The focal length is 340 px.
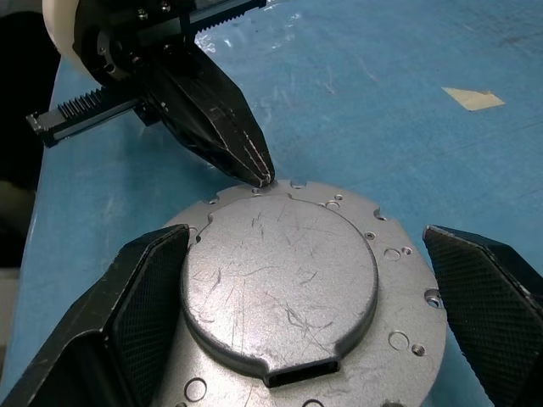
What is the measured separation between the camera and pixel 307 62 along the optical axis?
26.6 centimetres

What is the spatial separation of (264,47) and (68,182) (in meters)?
0.190

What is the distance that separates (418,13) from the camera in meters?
0.303

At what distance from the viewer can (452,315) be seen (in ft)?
0.277

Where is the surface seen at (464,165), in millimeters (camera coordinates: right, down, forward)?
(108, -22, 182)

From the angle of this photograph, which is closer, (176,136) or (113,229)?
(176,136)

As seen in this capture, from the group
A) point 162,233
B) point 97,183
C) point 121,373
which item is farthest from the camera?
point 97,183

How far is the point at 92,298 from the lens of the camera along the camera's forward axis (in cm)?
6.4

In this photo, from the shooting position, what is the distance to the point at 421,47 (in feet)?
0.871

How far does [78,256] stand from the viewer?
17.4cm

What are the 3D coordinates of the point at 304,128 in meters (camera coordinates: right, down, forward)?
(0.023, -0.049, 0.213)

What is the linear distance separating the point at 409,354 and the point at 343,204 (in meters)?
0.049

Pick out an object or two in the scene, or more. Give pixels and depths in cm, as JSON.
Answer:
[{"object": "lid", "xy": [279, 284], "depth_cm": 8.4}]

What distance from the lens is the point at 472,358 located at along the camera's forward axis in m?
0.077

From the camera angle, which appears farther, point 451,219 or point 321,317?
point 451,219

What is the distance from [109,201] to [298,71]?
16.6 centimetres

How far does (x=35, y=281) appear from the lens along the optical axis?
6.53 inches

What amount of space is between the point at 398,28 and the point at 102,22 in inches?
10.02
